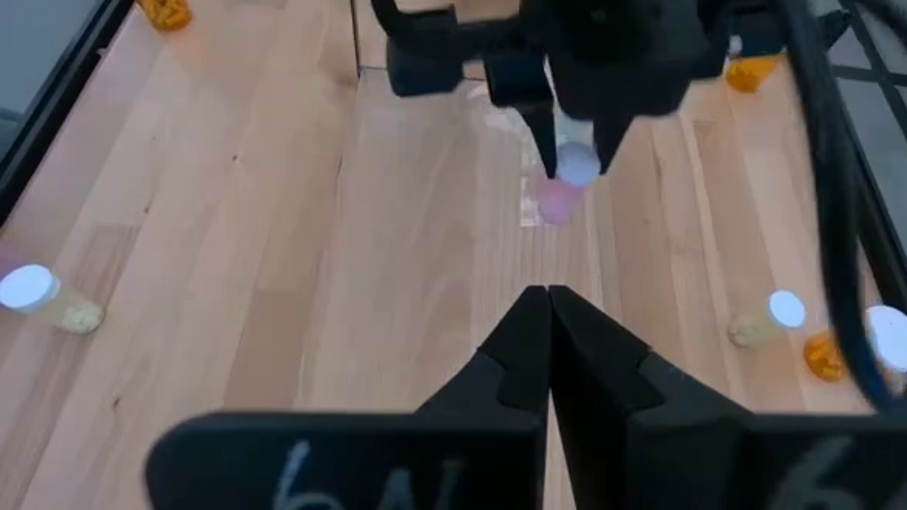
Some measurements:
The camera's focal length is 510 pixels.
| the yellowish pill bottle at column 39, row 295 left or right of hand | left |
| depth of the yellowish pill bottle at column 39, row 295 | 0.291 m |
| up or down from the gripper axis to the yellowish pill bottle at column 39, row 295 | down |
